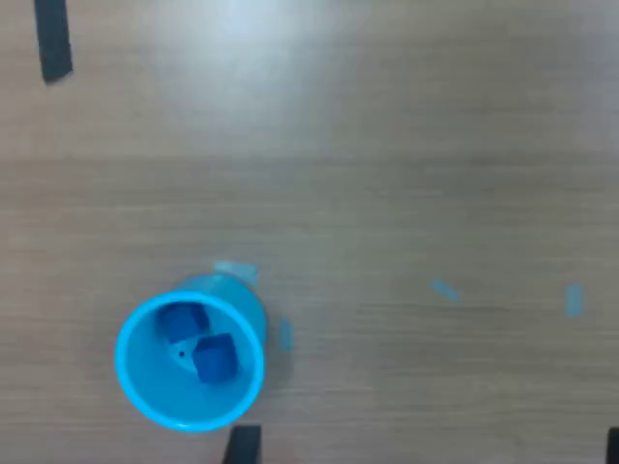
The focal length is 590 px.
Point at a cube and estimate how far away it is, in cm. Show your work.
Location: (216, 362)
Endpoints: (209, 336), (221, 382)
Apparent size = √((221 − 209)² + (382 − 336)²) = 48 px
Actual size ≈ 3.6 cm
Distance from the camera = focal length × actual size ÷ apparent size = 590 × 3.6 ÷ 48 = 44.2 cm
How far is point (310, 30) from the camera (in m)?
0.410
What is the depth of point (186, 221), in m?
0.448
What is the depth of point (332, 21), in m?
0.408
